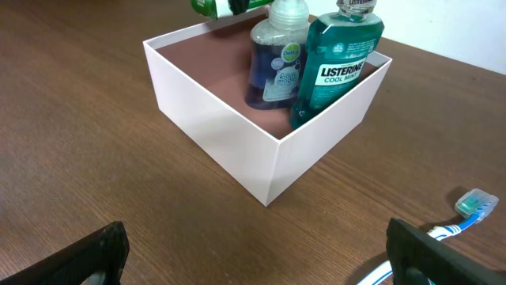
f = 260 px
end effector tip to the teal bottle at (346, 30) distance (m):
0.209
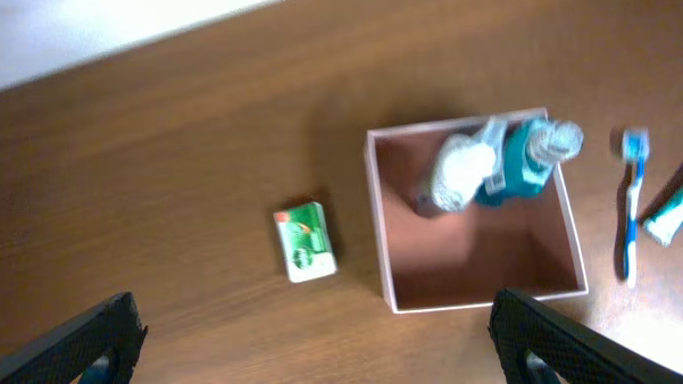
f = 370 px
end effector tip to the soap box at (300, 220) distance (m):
0.362
